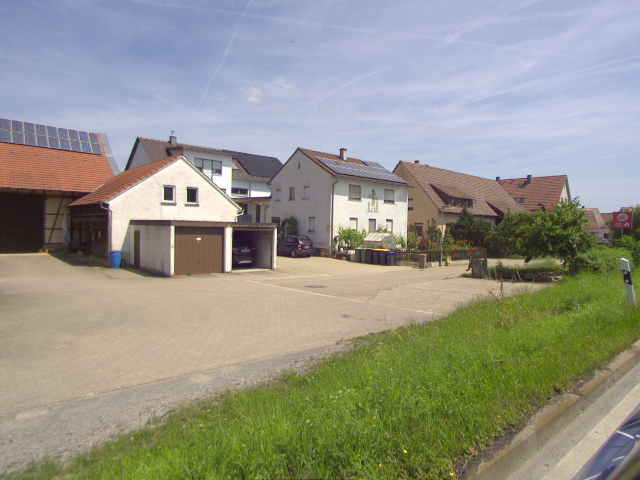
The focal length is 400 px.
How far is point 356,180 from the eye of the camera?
34.7m

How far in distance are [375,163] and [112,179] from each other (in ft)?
80.9

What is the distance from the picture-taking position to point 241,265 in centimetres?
2353

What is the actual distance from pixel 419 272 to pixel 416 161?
2989cm

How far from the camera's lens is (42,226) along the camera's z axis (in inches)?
1163

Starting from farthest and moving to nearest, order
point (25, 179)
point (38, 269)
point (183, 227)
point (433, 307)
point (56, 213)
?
point (56, 213) → point (25, 179) → point (38, 269) → point (183, 227) → point (433, 307)

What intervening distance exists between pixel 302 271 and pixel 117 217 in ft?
35.2

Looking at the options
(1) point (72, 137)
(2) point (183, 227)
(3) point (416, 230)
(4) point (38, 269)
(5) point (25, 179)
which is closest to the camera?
(2) point (183, 227)

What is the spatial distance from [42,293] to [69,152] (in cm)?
2517

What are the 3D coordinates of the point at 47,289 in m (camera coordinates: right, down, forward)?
(-9.57, 1.66, 13.73)

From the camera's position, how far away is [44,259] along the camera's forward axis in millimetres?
25034

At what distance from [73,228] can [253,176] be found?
1751 centimetres

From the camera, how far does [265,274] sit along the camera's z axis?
20001 mm

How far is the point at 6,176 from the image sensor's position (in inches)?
1064

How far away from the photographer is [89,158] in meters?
33.4

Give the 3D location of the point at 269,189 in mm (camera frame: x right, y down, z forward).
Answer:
(-5494, -5327, 43271)

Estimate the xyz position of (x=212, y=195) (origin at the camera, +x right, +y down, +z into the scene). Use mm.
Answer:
(-6970, -2815, 25610)

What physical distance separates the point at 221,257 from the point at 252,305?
9202 mm

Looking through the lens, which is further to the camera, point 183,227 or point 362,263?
point 362,263

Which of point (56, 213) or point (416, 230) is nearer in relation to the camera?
point (56, 213)

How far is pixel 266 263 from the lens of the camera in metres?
22.5

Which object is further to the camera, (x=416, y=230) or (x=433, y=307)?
(x=416, y=230)

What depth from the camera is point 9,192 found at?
2816 centimetres
